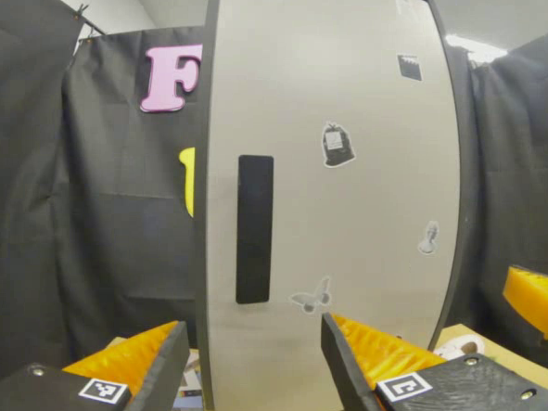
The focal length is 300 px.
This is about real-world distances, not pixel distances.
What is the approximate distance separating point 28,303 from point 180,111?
101.3 cm

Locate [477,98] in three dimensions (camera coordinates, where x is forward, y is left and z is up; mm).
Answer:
(1085, -995, 522)

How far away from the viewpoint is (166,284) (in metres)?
0.982

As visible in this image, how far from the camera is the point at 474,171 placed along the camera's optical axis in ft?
3.598

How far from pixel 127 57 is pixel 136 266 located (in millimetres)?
965

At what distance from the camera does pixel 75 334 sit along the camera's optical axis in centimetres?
92.8

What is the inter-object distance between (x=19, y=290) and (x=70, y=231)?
0.347 meters

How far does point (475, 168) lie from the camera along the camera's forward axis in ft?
3.598

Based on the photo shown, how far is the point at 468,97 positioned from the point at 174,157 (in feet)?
4.407

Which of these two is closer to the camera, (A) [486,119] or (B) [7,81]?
(B) [7,81]

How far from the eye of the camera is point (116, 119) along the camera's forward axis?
0.973m

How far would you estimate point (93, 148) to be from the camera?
0.952m

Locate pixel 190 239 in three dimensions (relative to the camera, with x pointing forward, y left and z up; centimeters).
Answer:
(100.0, 28.7, -14.1)

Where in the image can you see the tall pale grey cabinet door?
(336, 199)

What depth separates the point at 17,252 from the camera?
0.720 m

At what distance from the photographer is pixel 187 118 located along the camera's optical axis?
1014mm
